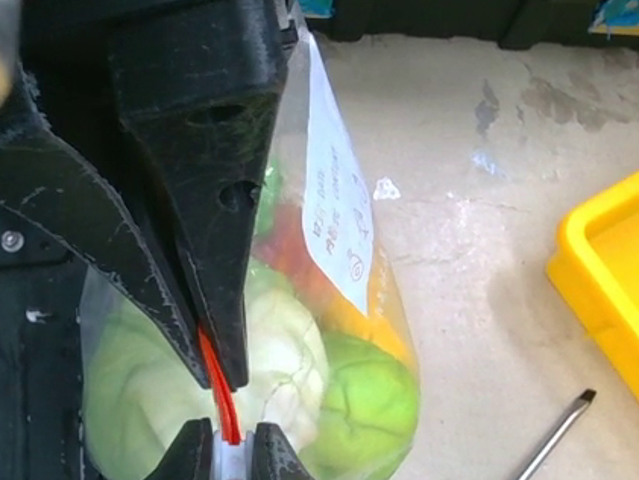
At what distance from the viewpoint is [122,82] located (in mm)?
82

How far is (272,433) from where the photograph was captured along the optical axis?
0.413 feet

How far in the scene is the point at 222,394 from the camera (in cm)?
15.9

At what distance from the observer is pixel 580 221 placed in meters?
0.374

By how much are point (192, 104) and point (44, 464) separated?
334 mm

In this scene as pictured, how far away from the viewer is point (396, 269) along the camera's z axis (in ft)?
1.372

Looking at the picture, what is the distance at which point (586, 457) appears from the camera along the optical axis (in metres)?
0.390

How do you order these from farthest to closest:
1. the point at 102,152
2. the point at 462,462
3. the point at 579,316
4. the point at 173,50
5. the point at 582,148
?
the point at 582,148
the point at 579,316
the point at 462,462
the point at 102,152
the point at 173,50

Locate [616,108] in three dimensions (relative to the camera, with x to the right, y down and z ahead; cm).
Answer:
(20.1, -8.9, 47.8)

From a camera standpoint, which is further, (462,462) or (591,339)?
(591,339)

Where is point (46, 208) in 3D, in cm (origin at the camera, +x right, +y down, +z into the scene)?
(-4.8, -0.5, 11.0)

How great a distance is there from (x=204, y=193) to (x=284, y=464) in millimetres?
49

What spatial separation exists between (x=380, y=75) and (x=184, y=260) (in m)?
0.360

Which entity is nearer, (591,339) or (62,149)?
(62,149)

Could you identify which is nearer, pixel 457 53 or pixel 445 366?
pixel 445 366

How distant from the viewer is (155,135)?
9.0cm

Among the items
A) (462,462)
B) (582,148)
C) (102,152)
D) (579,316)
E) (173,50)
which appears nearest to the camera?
(173,50)

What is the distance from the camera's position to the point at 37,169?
9.5 centimetres

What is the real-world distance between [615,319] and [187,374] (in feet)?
0.836

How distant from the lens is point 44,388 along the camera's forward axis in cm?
36.5

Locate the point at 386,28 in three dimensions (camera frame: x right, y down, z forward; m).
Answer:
(0.044, -0.146, 0.469)

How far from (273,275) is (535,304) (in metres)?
0.244

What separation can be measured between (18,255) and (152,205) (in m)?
0.298
